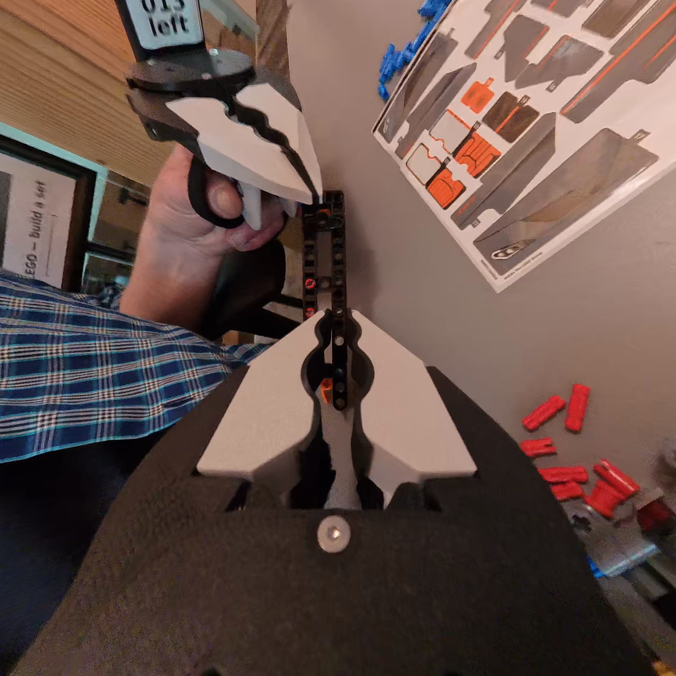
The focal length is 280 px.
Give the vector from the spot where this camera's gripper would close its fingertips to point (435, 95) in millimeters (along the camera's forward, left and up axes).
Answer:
(11, -56, 125)

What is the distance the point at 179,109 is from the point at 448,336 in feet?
0.605

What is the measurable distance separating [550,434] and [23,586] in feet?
0.759

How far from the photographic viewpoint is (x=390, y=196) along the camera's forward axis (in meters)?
0.181

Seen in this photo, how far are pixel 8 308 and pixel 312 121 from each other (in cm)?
27.9

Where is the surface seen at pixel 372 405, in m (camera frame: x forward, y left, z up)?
(0.080, -0.010, -0.019)

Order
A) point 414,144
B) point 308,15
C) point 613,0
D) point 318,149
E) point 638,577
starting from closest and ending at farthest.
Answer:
1. point 638,577
2. point 613,0
3. point 414,144
4. point 318,149
5. point 308,15

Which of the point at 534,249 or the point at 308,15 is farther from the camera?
the point at 308,15

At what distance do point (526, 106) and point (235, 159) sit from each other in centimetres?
13.5

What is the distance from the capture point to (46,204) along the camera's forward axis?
452mm

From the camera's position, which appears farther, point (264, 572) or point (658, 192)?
point (658, 192)

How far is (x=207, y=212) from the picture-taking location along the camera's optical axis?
17.4 cm

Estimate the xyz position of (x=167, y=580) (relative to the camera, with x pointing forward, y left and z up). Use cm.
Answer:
(4.4, 2.6, -3.7)

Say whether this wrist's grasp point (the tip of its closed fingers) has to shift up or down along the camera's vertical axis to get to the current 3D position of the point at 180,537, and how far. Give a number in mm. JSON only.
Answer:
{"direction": "down", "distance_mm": 49}

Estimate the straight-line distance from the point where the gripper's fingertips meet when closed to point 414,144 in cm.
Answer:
11.3

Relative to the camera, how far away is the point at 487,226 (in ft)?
0.433

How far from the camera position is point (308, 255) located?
15.8 centimetres

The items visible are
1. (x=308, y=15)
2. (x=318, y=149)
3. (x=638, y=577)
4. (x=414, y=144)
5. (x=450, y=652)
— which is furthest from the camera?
(x=308, y=15)

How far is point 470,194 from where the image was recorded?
141mm

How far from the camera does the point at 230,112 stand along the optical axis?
0.179 meters

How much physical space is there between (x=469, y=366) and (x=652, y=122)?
0.338 ft

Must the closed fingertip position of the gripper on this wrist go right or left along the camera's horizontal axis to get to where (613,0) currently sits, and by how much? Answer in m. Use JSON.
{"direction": "right", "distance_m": 0.104}

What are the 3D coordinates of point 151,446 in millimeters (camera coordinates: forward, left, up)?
(176, 116, -67)

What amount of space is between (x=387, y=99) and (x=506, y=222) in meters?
0.143

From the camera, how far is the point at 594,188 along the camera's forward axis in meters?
0.105

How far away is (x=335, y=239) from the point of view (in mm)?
159

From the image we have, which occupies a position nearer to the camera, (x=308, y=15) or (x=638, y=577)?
(x=638, y=577)
